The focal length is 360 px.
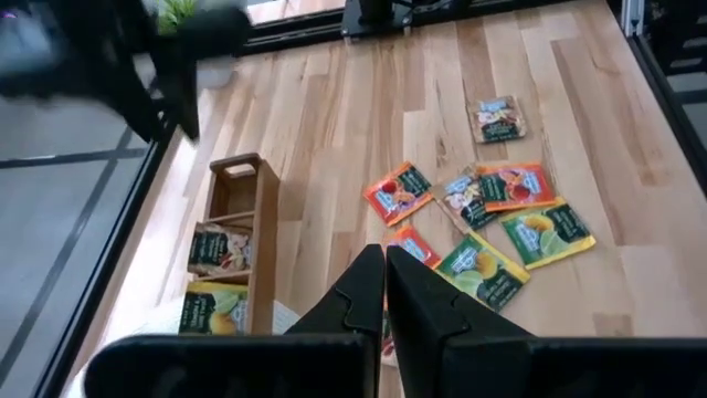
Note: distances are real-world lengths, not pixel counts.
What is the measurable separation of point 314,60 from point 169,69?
1.393ft

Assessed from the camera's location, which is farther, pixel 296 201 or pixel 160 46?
pixel 296 201

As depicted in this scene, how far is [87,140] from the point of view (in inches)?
88.25

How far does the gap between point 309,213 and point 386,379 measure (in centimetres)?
22.1

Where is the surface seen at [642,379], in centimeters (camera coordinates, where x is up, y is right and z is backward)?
(-1.8, 2.9, -3.6)

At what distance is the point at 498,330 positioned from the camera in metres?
0.060

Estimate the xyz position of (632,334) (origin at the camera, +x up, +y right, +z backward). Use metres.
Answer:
(-0.120, 0.251, -0.321)

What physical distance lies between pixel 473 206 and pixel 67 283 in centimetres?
199.6

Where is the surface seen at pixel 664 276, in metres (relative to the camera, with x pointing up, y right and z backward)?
(-0.072, 0.296, -0.339)

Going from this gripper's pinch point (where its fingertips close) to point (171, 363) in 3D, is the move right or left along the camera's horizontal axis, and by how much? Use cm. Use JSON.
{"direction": "left", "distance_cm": 2.8}

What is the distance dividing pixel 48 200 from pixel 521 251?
2548 millimetres

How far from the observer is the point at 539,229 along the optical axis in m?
0.387

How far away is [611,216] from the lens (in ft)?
1.249

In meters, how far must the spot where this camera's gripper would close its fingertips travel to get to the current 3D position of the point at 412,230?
0.319

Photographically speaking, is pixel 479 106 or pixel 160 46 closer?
pixel 160 46

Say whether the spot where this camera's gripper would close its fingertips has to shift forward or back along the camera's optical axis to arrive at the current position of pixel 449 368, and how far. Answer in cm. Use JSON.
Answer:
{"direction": "back", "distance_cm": 5.3}

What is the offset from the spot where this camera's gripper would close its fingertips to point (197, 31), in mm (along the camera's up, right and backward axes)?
(130, -114, -122)

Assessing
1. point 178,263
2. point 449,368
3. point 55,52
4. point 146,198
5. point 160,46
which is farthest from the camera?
point 146,198

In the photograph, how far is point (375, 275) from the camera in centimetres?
8.2

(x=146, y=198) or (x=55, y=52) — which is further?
(x=146, y=198)

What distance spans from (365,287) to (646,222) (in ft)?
1.377

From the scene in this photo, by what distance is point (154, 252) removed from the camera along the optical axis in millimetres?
503

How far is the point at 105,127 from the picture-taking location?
2.269 metres

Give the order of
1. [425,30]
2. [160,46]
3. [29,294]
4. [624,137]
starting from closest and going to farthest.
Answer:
[160,46] < [624,137] < [425,30] < [29,294]

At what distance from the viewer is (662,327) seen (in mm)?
319

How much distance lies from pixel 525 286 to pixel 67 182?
2.534 metres

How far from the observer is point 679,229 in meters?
0.357
